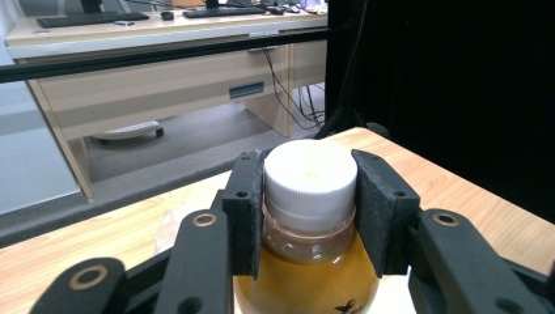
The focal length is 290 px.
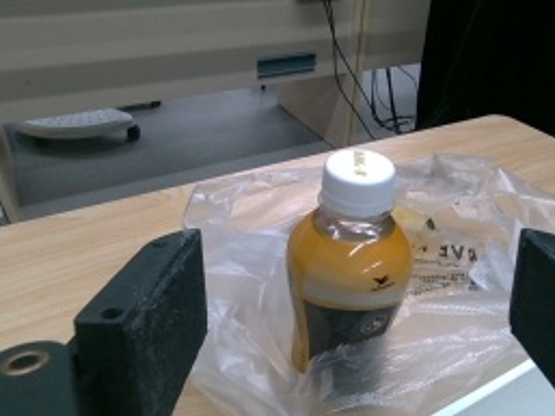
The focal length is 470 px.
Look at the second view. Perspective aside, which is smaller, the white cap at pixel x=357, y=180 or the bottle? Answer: The white cap.
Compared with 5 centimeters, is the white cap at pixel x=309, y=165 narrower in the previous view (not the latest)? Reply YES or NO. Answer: YES.
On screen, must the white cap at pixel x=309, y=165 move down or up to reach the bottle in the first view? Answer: Down.
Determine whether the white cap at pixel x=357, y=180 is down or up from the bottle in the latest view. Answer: Up.
